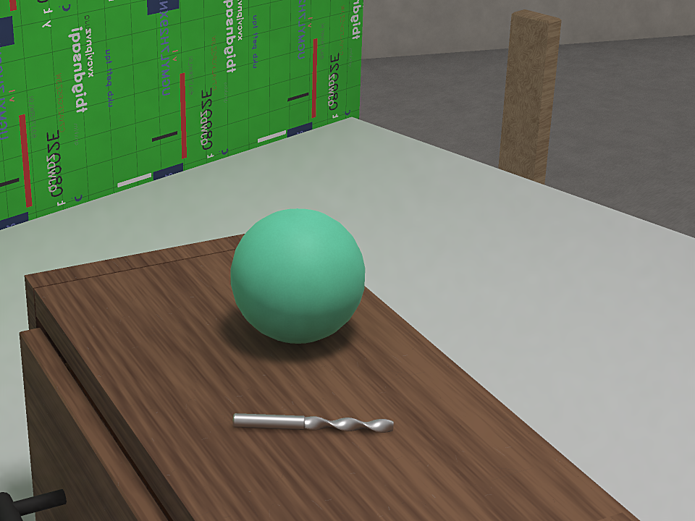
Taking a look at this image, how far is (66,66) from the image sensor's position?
1160mm

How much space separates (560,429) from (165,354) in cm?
35.3

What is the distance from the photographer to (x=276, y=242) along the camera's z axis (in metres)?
0.628

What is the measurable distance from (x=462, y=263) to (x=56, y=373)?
0.531 m

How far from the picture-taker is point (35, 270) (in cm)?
109.7

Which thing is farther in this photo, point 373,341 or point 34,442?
point 34,442

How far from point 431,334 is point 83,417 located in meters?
0.433

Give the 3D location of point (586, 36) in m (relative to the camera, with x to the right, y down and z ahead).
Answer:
(0.739, -0.694, 4.109)

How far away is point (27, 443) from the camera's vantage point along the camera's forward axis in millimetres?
869

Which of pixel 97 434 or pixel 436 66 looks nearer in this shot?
pixel 97 434

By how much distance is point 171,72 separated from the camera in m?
1.250

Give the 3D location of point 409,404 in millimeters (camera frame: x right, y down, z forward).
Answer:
(29, 67, 615)

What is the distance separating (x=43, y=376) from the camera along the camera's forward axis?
673mm

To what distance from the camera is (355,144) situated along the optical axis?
1.383 m

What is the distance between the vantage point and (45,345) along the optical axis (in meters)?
0.691

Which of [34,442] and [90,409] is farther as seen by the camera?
[34,442]

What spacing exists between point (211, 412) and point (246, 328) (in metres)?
0.081

